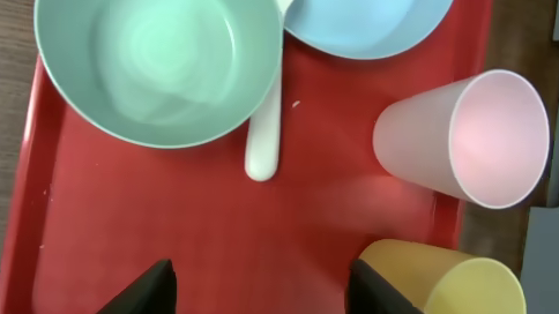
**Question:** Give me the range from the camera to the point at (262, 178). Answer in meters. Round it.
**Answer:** 0.24 m

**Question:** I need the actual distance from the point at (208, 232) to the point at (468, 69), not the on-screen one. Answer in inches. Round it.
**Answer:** 9 in

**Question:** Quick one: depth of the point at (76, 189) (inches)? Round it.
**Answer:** 8 in

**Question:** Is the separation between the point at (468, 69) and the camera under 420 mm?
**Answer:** Yes

